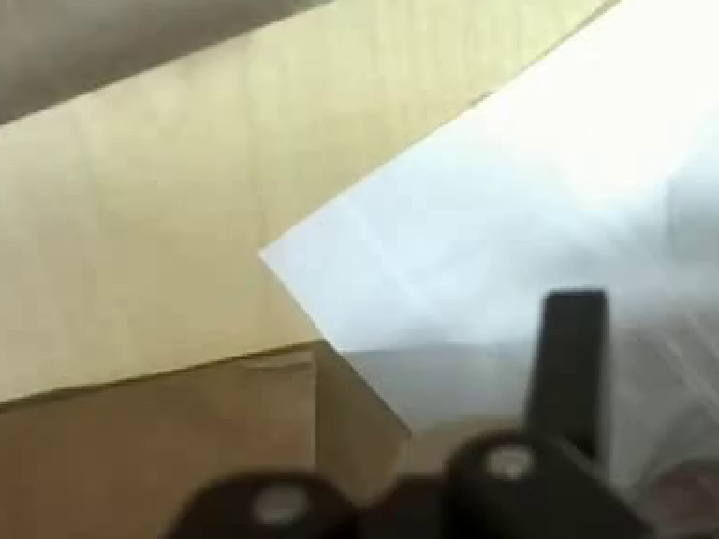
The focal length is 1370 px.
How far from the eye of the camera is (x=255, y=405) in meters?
0.410

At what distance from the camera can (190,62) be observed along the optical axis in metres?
0.400

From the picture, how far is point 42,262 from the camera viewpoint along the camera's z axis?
423mm

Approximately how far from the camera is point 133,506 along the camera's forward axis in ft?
1.264

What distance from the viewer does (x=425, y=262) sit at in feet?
1.365

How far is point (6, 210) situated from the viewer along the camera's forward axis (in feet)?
1.372

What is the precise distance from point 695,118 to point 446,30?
0.077 m

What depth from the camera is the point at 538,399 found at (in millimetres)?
134

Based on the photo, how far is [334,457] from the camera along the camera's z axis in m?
0.393

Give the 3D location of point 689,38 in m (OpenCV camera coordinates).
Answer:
(0.094, -0.067, 0.387)

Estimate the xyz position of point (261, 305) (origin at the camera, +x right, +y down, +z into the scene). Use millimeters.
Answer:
(-27, 11, 425)

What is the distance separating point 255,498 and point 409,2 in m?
0.290

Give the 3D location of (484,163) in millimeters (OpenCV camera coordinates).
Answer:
(36, -31, 404)

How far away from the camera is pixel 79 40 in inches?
15.60

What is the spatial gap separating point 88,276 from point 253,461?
78 mm
